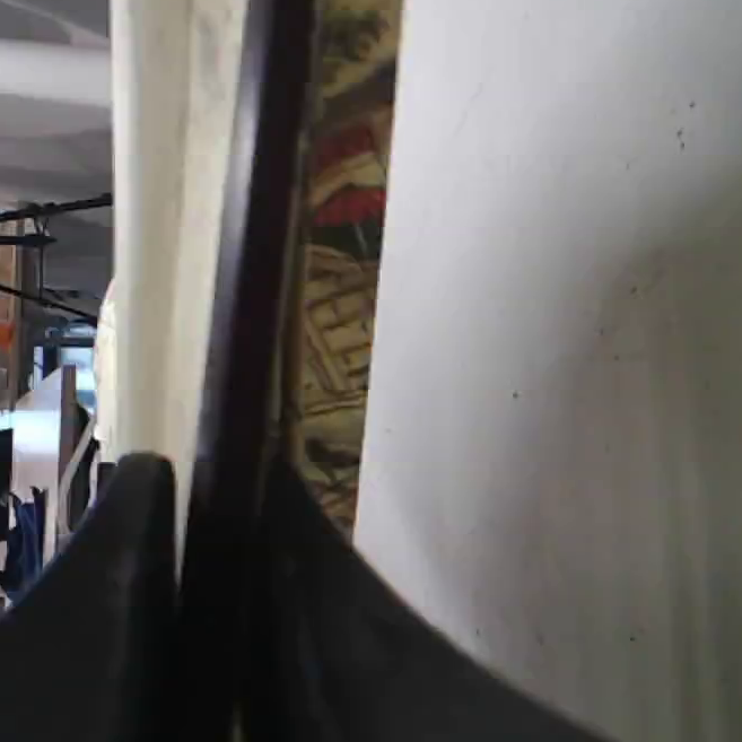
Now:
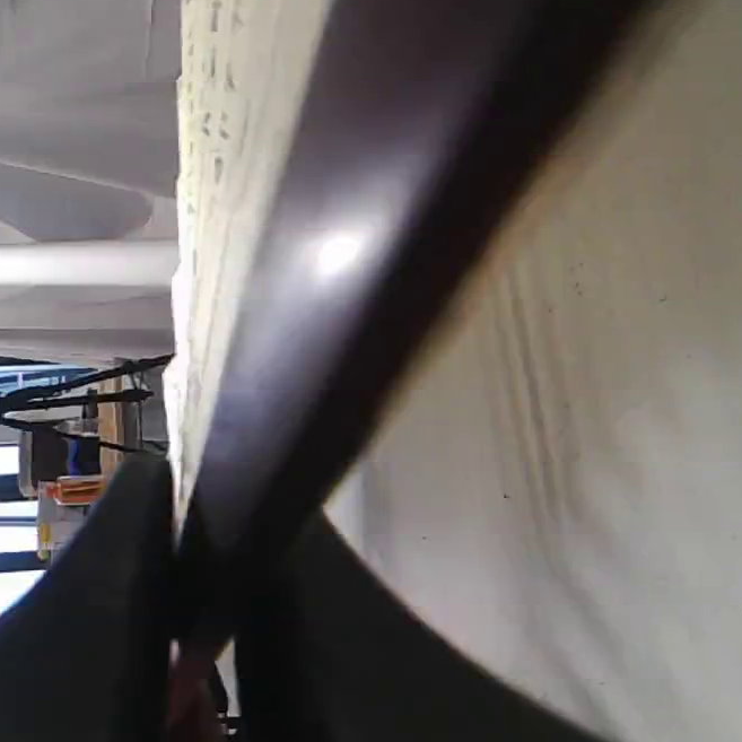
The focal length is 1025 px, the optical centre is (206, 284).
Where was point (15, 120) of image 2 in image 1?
out of view
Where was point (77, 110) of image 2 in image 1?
out of view
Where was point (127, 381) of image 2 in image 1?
[30, 224]
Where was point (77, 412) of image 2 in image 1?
out of view
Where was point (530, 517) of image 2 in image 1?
[550, 419]
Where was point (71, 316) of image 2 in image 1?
out of view
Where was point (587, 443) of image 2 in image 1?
[663, 336]
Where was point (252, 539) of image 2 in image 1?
on the gripper
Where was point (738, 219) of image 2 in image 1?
out of view
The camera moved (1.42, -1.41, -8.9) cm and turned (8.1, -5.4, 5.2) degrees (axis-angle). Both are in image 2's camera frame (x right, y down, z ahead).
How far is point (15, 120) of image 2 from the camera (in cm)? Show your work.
Match in image 1: out of view, so can't triangulate
Depth ≈ 205.3 cm
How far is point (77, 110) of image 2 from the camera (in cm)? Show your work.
Match in image 1: out of view, so can't triangulate
Depth ≈ 202.3 cm
